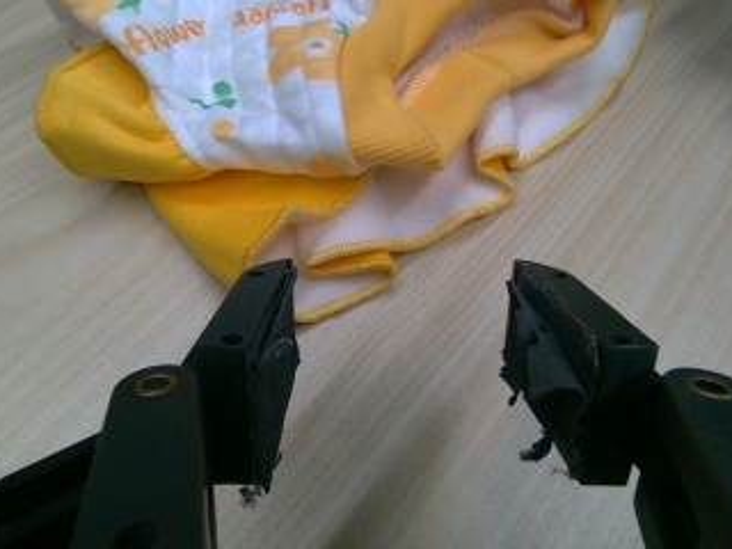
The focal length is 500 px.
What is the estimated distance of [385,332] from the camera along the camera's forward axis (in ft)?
0.439

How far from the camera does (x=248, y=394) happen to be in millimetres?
69

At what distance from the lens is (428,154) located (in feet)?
0.429

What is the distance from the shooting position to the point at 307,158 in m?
0.130

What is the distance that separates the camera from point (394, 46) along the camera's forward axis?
0.510 ft

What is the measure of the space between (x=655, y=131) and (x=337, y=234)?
0.435 feet

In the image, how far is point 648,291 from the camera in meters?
0.147

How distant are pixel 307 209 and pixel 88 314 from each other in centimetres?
6.5

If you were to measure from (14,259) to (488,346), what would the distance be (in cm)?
13.3

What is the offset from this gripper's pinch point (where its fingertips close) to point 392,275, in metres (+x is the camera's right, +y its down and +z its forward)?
(-0.001, -0.007, 0.024)

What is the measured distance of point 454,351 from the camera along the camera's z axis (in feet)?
0.435

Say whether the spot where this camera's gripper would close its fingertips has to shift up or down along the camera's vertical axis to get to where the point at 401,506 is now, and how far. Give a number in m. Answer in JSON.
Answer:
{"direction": "down", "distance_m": 0.045}

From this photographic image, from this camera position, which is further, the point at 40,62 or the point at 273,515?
the point at 40,62

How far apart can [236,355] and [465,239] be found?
100 mm

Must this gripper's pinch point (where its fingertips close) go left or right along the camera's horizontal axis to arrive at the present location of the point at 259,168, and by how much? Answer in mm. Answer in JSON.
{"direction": "left", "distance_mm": 38}

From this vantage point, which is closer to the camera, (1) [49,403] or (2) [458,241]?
(1) [49,403]

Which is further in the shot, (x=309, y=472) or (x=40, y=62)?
(x=40, y=62)

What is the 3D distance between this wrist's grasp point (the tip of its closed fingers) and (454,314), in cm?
3.0

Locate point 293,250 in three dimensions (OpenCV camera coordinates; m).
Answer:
(-0.019, -0.006, 0.134)

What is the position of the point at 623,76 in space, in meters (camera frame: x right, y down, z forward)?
(0.103, -0.079, 0.197)

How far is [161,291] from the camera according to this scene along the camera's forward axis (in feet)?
0.445

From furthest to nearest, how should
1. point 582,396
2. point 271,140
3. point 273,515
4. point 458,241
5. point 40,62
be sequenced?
1. point 40,62
2. point 458,241
3. point 271,140
4. point 273,515
5. point 582,396

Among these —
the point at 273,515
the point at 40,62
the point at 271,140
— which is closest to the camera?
the point at 273,515

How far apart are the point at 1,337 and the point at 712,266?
20.4 centimetres

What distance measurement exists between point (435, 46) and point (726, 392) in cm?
14.2

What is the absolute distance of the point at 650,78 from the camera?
0.662 feet

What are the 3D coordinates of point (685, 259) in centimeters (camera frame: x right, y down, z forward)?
(9.9, -0.5, 15.4)
